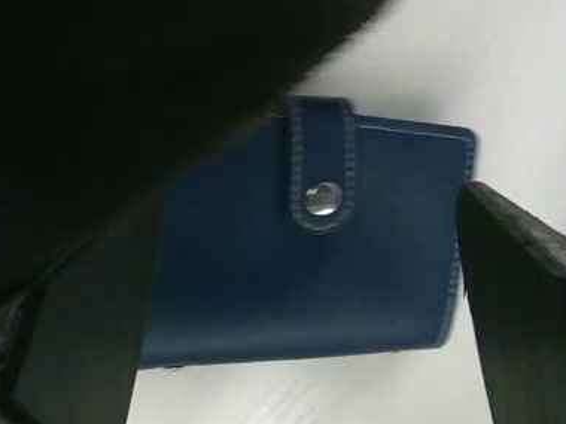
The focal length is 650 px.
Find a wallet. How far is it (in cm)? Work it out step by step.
Position in the image: (309, 267)
Opposite edges: (294, 358), (328, 98)
Size in pixels = √((328 − 294)² + (358 − 98)²) = 262 px
True size ≈ 7.8 cm
Distance = focal length × true size ÷ size in pixels = 650 × 7.8 ÷ 262 = 19.4 cm
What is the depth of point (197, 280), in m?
0.177
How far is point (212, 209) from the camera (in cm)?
17.8
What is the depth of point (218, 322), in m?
0.179
